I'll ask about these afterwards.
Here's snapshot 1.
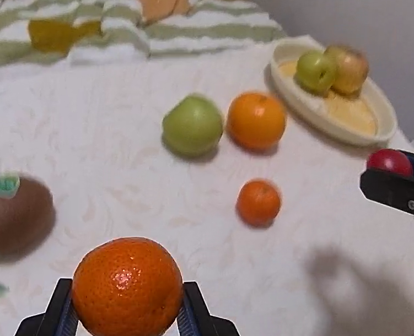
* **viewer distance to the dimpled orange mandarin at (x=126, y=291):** 9.0 cm
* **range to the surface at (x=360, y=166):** 38.2 cm
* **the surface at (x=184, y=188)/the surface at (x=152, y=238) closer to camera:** the surface at (x=152, y=238)
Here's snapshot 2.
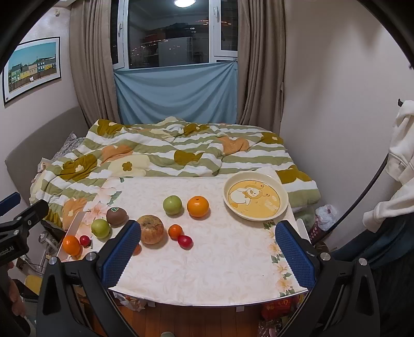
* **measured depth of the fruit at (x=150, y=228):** 32.5 cm
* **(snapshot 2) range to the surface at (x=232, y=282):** 28.0 cm
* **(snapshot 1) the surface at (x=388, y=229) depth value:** 33.1 cm
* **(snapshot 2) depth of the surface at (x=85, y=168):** 89.3 cm
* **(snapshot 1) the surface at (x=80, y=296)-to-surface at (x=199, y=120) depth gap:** 19.1 cm
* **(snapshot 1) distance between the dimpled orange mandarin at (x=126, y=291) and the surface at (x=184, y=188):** 19.4 cm
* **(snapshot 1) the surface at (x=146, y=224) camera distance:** 24.9 cm
